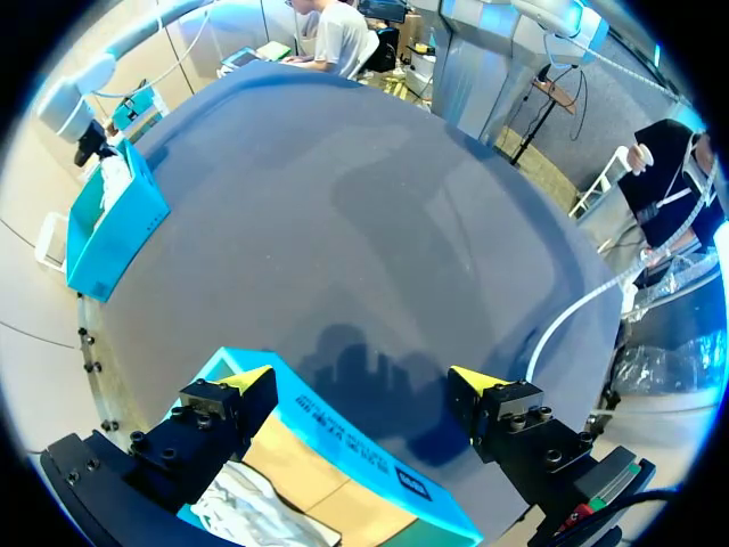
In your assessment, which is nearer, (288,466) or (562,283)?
(288,466)

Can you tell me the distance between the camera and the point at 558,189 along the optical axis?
1.480 meters

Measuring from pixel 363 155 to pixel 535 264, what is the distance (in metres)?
0.410

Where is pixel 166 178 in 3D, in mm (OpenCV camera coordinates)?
(-521, -268, 441)

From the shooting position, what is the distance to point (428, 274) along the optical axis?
1.215 feet

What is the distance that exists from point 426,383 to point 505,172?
48.8 centimetres

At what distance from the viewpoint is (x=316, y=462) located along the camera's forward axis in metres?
0.272

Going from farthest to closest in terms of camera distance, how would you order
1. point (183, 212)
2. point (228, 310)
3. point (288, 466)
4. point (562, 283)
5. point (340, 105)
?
point (340, 105), point (183, 212), point (562, 283), point (228, 310), point (288, 466)

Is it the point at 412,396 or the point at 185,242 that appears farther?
the point at 185,242

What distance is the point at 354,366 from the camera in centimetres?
32.5

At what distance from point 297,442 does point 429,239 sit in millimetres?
382

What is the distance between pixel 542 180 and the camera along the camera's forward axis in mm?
1493

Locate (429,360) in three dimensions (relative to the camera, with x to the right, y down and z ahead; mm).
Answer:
(99, 119, 329)

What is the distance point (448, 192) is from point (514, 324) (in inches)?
10.75

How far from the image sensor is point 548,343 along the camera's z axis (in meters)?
0.335

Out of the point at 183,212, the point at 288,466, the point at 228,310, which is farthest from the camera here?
the point at 183,212

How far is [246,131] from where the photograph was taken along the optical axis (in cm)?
48.3

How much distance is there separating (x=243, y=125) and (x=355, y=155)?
347 millimetres

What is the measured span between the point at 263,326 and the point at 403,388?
0.740ft

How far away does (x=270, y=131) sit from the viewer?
1.570 feet

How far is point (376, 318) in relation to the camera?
1.140ft

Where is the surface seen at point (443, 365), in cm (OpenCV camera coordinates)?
(12.0, 12.8, 32.7)

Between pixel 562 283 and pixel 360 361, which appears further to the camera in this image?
pixel 562 283
